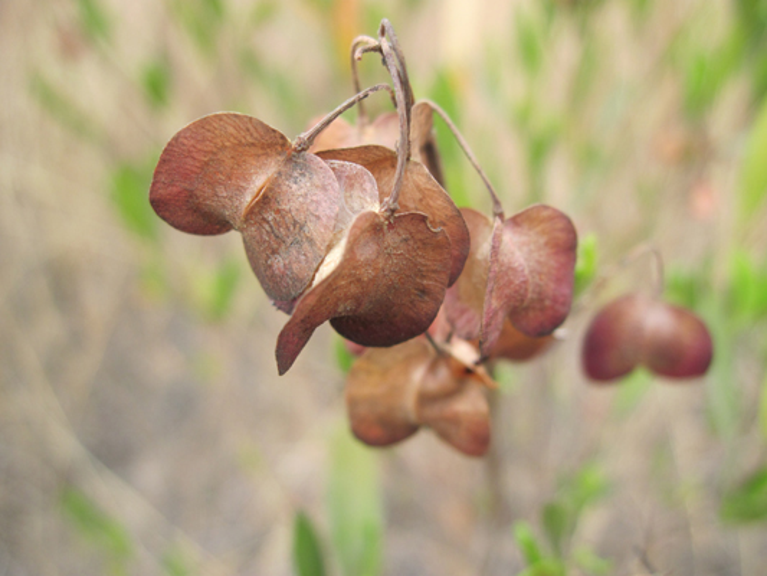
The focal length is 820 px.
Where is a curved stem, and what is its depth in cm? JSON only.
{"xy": [402, 114], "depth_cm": 7.0}
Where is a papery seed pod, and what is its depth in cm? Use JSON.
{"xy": [251, 196], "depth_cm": 7.4}
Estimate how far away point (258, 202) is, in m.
0.073
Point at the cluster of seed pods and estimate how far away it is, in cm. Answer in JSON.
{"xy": [383, 258], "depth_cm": 7.0}
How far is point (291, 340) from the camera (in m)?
0.066
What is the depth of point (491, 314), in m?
0.077
